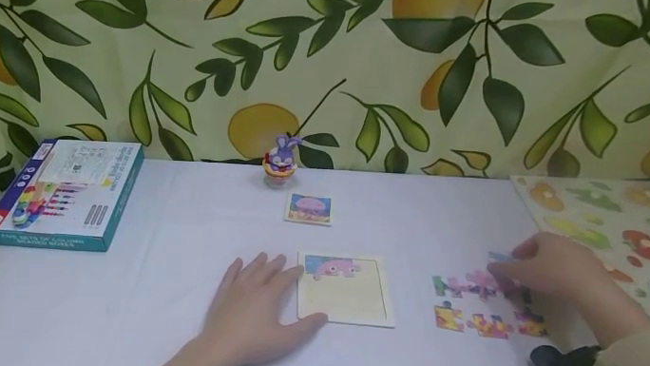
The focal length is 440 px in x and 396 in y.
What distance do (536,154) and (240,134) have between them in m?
0.45

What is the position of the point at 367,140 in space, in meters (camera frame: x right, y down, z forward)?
(0.060, -0.073, 0.703)

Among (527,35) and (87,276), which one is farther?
(527,35)

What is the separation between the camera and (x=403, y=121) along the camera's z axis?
2.209ft

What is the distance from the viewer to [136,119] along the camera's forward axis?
658 mm

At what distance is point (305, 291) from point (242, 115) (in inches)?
11.71

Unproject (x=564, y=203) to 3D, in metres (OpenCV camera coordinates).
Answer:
(0.335, 0.032, 0.730)

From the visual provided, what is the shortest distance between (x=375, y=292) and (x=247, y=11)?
41.1 centimetres

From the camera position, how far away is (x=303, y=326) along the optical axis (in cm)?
49.1

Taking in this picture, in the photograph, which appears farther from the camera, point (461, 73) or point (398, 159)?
point (398, 159)

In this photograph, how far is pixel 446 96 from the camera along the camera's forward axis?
0.65 m

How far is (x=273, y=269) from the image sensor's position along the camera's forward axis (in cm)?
53.7

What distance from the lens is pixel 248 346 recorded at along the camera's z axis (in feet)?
1.44

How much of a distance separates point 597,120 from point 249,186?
0.49 metres

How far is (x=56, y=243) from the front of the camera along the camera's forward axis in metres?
0.52

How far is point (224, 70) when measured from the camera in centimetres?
59.7

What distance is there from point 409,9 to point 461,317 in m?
0.40

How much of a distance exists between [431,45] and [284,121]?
0.22 metres

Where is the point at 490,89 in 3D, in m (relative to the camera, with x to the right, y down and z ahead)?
(0.212, -0.138, 0.649)

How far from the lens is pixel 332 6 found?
1.775 feet
